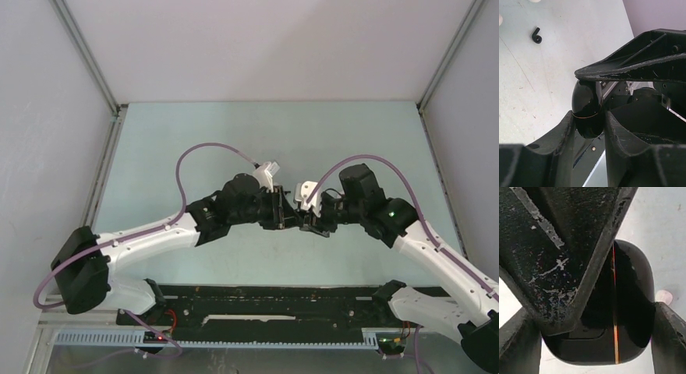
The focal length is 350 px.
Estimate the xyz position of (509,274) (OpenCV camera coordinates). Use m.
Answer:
(-0.025, -0.002, 0.108)

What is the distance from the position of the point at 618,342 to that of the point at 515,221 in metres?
0.064

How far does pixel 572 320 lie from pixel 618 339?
23mm

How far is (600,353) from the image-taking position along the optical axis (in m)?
0.137

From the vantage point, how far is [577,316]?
11.9cm

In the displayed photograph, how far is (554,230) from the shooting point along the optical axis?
3.72 inches

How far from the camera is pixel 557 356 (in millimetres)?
139

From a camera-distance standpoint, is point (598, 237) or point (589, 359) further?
point (589, 359)

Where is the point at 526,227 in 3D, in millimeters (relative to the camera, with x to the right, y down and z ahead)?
(-18, -14, 95)

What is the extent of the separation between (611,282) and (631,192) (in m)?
0.047

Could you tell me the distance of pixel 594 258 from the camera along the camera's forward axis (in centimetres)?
10.0

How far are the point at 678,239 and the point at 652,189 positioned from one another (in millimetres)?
54

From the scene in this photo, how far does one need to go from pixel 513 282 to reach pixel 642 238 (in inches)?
9.51

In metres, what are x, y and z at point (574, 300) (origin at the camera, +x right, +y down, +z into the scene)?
(-0.006, 0.006, 0.112)

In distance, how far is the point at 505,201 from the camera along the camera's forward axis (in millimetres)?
90

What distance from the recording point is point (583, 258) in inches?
3.97

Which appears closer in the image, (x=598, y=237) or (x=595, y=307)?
(x=598, y=237)

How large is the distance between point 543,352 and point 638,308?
0.674 ft

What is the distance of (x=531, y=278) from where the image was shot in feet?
0.355

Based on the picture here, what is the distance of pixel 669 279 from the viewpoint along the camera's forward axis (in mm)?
340
